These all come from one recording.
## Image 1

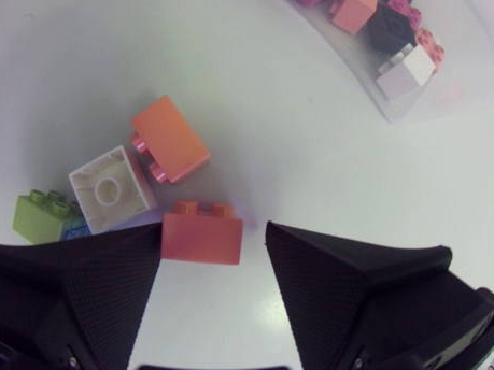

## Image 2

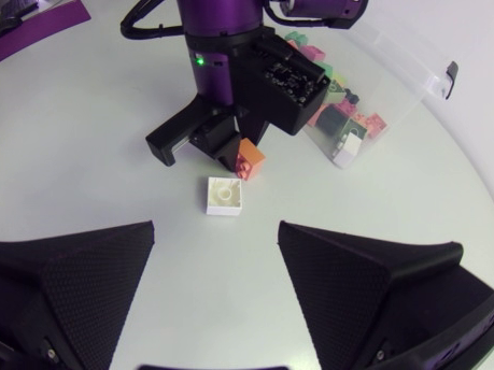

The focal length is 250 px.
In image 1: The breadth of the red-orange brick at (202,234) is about 3.1 cm.
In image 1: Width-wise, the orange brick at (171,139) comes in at 2.0 cm.
